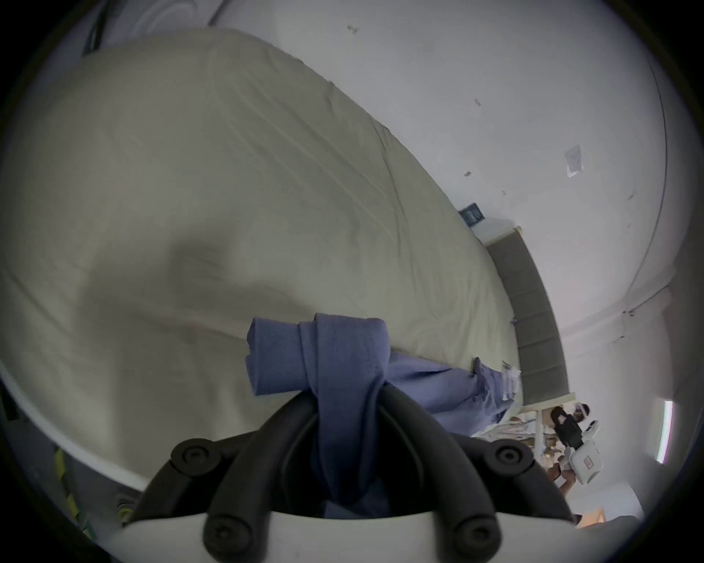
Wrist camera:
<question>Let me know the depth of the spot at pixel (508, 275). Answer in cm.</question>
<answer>Estimated at 112.0 cm.</answer>
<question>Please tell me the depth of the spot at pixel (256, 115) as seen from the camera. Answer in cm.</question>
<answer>Looks like 24.0 cm.</answer>
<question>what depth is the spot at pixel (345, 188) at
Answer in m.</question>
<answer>Around 0.324 m.</answer>
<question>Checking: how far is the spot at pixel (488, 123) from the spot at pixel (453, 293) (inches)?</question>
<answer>Straight line: 39.3 in.</answer>
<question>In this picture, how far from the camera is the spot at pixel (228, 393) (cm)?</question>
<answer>The spot at pixel (228, 393) sits about 12.6 cm away.</answer>
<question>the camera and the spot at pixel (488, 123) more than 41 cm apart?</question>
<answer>Yes.</answer>
